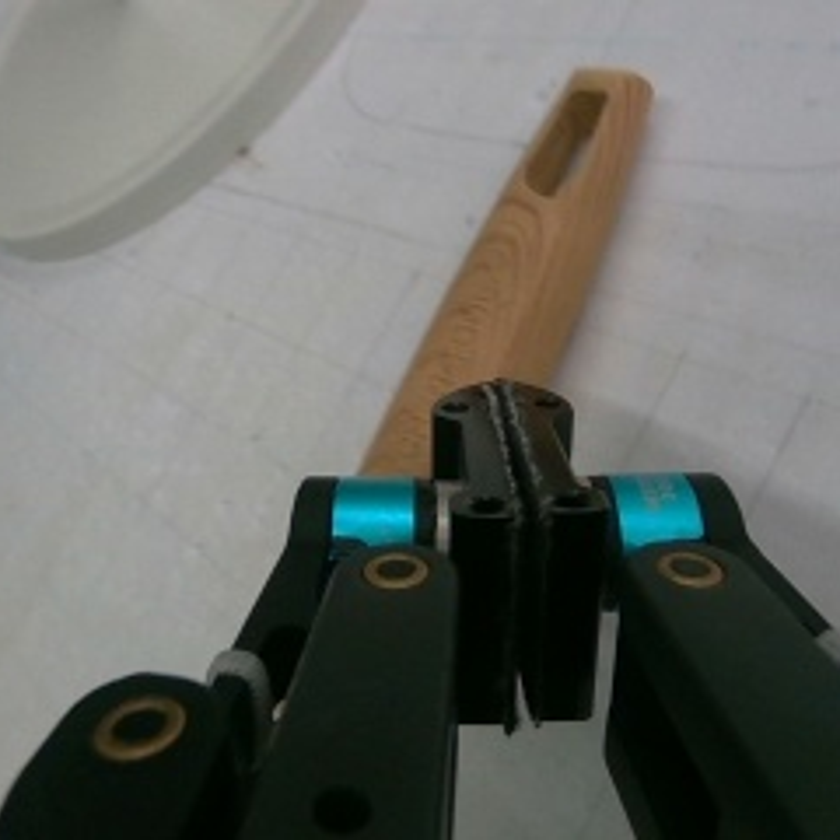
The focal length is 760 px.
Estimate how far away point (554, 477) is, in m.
0.076
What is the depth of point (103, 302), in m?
0.215
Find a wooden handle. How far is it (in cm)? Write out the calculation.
Pixel: (523, 285)
Endpoints: (466, 256), (578, 313)
Apparent span = √((578 - 466)² + (313 - 256)²) = 126 px
Real span ≈ 2.2 cm
Distance from the camera = focal length × real span / apparent span = 760 × 2.2 / 126 = 13.3 cm
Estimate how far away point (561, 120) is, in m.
0.139
